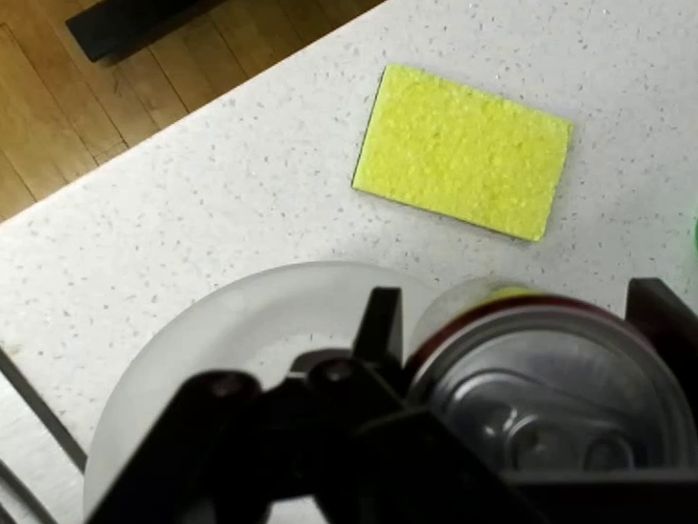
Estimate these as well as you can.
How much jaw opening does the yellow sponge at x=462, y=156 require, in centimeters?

6.9cm

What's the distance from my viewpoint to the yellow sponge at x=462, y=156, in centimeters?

38.2cm

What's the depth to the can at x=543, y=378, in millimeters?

127mm

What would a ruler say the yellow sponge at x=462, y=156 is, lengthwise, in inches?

4.4in

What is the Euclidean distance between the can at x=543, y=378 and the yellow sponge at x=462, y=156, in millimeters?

266mm

